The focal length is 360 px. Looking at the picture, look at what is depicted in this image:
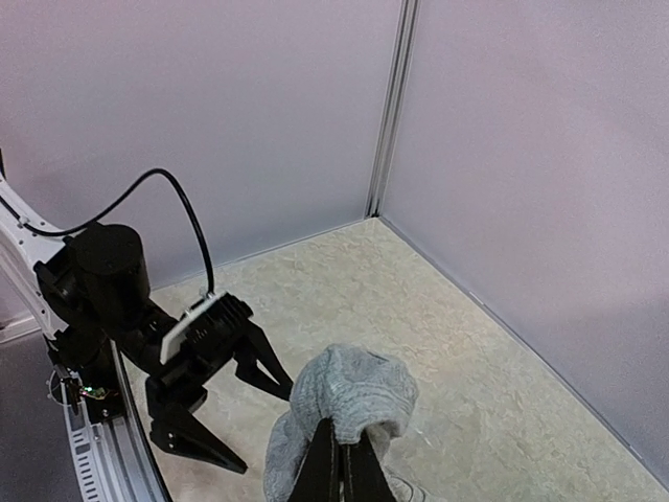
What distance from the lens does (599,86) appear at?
1.377 ft

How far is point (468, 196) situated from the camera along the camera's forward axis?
724mm

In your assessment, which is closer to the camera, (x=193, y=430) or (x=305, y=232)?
(x=193, y=430)

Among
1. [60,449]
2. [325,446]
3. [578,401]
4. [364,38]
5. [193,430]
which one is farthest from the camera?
[364,38]

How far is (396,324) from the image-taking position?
2.271 feet

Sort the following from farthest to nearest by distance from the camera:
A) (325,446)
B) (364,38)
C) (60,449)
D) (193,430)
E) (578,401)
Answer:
(364,38) → (578,401) → (60,449) → (193,430) → (325,446)

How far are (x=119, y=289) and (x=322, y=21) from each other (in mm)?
615

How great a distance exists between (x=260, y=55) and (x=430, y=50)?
367 mm

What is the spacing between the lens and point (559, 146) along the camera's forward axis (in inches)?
20.45

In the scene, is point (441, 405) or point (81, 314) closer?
point (81, 314)

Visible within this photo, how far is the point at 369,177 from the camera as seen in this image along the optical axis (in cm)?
94.4

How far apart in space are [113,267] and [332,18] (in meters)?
0.624

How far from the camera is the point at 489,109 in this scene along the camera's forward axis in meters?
0.614

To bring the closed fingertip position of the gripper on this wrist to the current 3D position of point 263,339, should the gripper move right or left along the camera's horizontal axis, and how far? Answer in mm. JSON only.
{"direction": "left", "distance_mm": 68}

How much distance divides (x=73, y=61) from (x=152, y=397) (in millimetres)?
514

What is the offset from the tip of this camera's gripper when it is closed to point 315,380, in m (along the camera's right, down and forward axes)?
(-0.008, -0.013, 0.012)

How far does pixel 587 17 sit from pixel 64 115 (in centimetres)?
86.4

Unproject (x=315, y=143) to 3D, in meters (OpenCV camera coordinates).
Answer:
(-0.047, -0.238, 0.778)

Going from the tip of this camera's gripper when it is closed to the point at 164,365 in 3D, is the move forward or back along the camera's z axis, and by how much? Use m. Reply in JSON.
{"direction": "forward", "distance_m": 0.166}

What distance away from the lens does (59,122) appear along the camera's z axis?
0.439 meters

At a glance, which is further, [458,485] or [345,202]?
[345,202]

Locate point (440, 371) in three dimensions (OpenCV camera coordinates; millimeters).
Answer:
(192, 224, 612)

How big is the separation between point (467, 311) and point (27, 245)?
2.547ft

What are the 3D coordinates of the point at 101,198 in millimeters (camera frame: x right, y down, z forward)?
(-432, -95, 557)

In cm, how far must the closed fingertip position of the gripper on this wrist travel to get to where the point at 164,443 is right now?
22.5

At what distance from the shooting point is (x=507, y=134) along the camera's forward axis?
0.600m

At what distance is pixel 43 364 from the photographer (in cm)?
49.1
